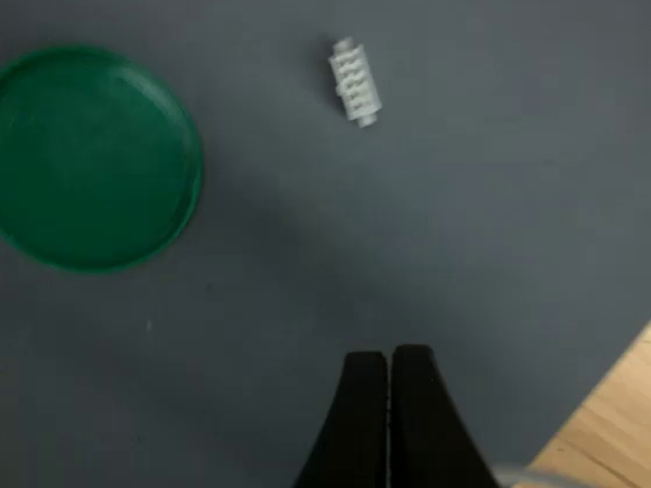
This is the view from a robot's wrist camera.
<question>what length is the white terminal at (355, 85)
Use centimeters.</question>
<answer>Roughly 3.2 cm.</answer>
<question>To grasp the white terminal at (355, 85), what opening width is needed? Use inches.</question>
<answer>About 0.6 in, judging by the image.</answer>
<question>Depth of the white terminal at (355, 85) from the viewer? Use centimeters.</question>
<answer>It's roughly 25.8 cm from the lens.</answer>
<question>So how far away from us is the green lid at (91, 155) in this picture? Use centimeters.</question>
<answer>About 26.4 cm.</answer>
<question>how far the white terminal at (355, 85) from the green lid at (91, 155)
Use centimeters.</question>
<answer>Approximately 10.2 cm.</answer>
